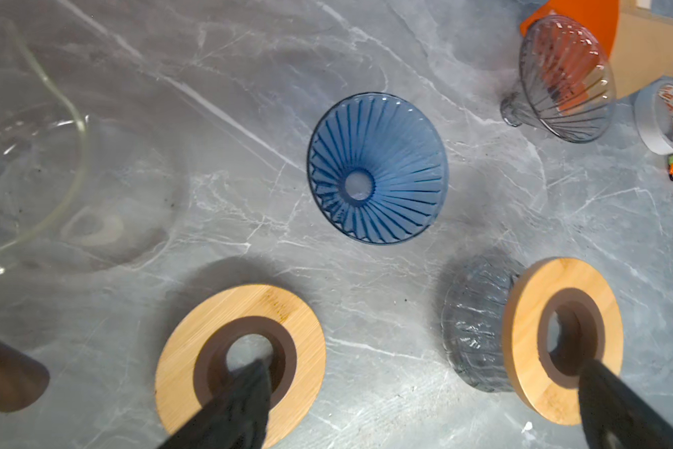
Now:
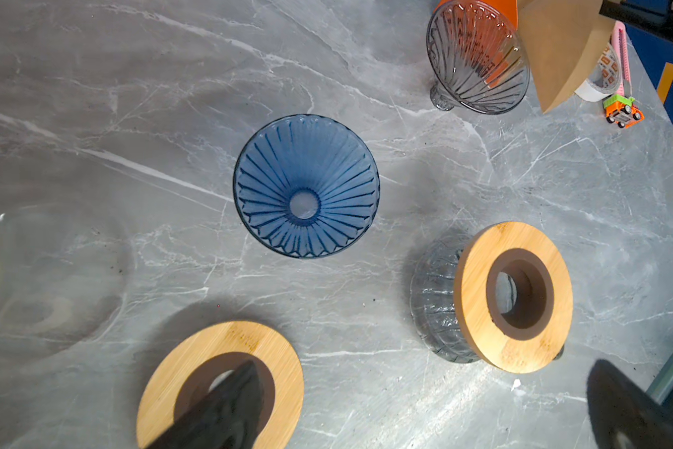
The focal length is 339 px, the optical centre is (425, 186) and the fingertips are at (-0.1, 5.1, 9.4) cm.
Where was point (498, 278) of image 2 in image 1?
[552, 316]
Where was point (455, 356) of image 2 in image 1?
[477, 381]
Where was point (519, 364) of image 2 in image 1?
[557, 413]
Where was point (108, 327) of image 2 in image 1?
[150, 259]
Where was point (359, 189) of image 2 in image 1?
[423, 184]
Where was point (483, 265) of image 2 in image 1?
[540, 298]
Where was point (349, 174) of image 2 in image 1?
[414, 167]
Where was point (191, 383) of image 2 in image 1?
[217, 339]
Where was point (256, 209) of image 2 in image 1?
[322, 178]
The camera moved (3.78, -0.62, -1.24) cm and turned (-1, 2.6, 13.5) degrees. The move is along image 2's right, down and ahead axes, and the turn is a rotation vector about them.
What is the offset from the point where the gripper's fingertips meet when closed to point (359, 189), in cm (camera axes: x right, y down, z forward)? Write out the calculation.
Match in image 1: (423, 184)
Lens distortion: small
Without the rotation = (423, 184) rotated by (1, -2.6, -13.5) degrees = (407, 180)
Disparity in x = 407 - 359 = 48 px
Pixels from centre = 407 - 425 = -18 px
Depth = (focal length * move right - pixels from centre * move ahead) / disparity = (339 * 3.78 - (-18) * (-1.24)) / 48 = (1281.42 - 22.32) / 48 = 1259.1 / 48 = 26.2 cm
Right of the camera = (x - centre x) * depth / focal length = (359 - 425) * 26.2 / 339 = -5.1 cm
Down from the camera = (y - centre y) * depth / focal length = (189 - 186) * 26.2 / 339 = 0.2 cm
Offset = (right, down, depth) - fingertips = (-5.1, 0.2, 26.2) - (-0.1, 5.1, 9.4) = (-5.0, -4.9, 16.8) cm
Between the fingers? no
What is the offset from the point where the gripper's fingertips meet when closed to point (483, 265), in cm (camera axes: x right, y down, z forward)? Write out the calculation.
Match in image 1: (540, 298)
Lens distortion: small
Without the rotation = (540, 298) rotated by (1, -2.6, -13.5) degrees = (544, 262)
Disparity in x = 544 - 483 = 61 px
Pixels from centre = 544 - 425 = 119 px
Depth = (focal length * move right - pixels from centre * move ahead) / disparity = (339 * 3.78 - 119 * (-1.24)) / 61 = (1281.42 - (-147.56)) / 61 = 1428.98 / 61 = 23.4 cm
Right of the camera: about 4.0 cm
Down from the camera: about 5.1 cm
Offset = (right, down, depth) - fingertips = (4.0, 5.1, 23.4) - (-0.1, 5.1, 9.4) = (4.1, 0.0, 14.0) cm
Between the fingers? no
